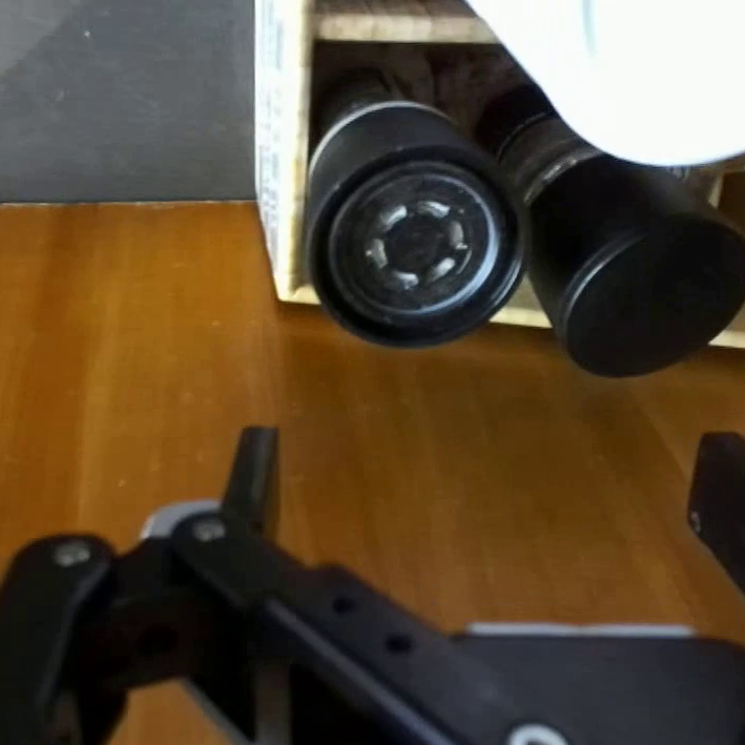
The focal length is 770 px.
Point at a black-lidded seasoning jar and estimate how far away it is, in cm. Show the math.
Pixel: (414, 211)
Edge pixels: (306, 202), (527, 218)
Size in pixels = sqrt((527 - 306)**2 + (218 - 202)**2) = 222 px
Real size ~ 6.0 cm
Distance from the camera = focal length * real size / size in pixels = 770 * 6.0 / 222 = 20.8 cm
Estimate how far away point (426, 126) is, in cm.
21.3
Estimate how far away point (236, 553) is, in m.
0.108
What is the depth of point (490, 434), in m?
0.257
